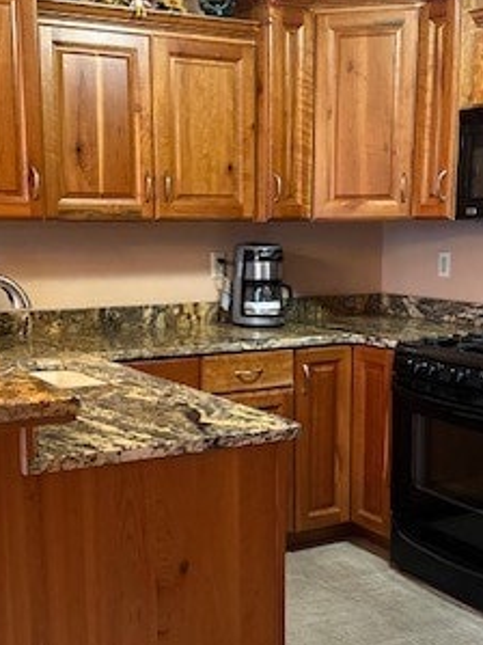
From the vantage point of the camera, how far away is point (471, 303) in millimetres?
4109

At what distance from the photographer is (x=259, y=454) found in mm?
2057

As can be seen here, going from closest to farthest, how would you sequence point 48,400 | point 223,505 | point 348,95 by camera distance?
point 48,400
point 223,505
point 348,95

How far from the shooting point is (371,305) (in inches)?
182

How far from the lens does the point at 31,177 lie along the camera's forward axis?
10.9ft

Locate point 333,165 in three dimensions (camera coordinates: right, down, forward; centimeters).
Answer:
(38, -64, 392)

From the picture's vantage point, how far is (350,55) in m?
3.87

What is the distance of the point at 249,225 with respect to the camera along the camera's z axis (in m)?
4.26

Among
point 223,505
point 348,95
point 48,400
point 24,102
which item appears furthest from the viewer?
point 348,95

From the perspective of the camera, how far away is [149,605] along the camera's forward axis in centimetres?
196

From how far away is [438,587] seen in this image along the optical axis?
3.45 meters

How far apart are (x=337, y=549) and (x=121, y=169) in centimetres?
180

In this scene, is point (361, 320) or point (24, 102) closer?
point (24, 102)

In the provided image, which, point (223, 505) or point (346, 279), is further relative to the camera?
point (346, 279)

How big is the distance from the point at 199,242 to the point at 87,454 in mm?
2398

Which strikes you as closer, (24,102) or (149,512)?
(149,512)

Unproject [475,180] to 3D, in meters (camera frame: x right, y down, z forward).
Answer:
(0.90, -0.54, 3.64)

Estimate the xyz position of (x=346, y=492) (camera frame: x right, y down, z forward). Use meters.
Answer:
(0.44, 0.72, 3.91)

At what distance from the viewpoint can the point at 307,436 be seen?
150 inches

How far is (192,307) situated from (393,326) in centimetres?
88

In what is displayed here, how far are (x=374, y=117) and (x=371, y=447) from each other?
1.34 meters

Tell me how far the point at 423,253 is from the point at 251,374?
1212 millimetres

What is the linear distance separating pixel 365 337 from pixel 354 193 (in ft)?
1.98
